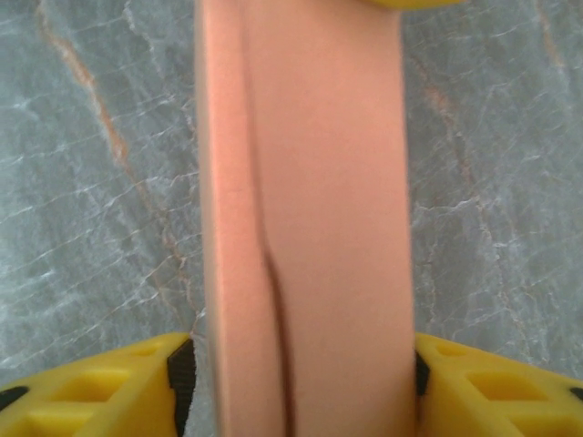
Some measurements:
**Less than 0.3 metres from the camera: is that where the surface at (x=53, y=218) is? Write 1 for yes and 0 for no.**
1

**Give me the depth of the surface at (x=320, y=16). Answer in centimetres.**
6.4

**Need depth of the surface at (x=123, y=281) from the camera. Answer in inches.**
5.9

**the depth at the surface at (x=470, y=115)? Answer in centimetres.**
21.0

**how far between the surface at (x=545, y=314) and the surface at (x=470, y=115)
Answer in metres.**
0.137

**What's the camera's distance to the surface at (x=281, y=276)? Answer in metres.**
0.066

